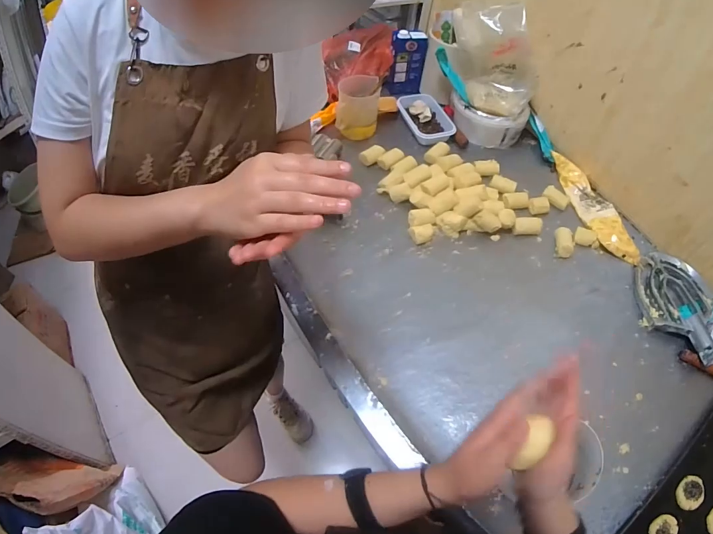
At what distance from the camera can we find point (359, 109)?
0.96 metres

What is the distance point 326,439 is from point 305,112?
119.1 centimetres

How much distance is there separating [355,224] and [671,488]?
85.0 centimetres

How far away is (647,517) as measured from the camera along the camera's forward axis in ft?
1.63

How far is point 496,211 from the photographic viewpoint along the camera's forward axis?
0.86m

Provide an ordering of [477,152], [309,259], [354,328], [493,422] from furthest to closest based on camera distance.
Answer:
[477,152] > [309,259] > [354,328] > [493,422]

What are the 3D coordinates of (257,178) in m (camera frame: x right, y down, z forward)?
(-0.097, -0.081, 0.378)

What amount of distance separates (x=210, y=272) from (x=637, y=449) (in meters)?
0.80

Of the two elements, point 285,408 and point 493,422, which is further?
point 285,408

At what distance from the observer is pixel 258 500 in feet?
1.20

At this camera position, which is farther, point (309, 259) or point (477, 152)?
point (477, 152)

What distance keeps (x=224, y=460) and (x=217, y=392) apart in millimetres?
161

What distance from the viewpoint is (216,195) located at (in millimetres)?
401

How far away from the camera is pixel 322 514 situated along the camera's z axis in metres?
0.35

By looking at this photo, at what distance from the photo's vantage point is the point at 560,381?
33.9cm

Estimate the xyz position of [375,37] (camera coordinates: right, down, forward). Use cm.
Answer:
(2.2, -68.1, 109.3)

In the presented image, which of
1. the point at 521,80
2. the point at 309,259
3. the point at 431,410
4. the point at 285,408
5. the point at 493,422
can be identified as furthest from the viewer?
the point at 285,408

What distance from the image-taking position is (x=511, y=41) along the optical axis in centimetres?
87.3

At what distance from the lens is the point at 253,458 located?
789 mm

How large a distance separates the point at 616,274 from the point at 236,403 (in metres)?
0.88

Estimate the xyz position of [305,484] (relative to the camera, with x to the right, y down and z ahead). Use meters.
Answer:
(-0.064, 0.217, 0.372)

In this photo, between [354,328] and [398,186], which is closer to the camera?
[354,328]

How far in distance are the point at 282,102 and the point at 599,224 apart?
782 millimetres
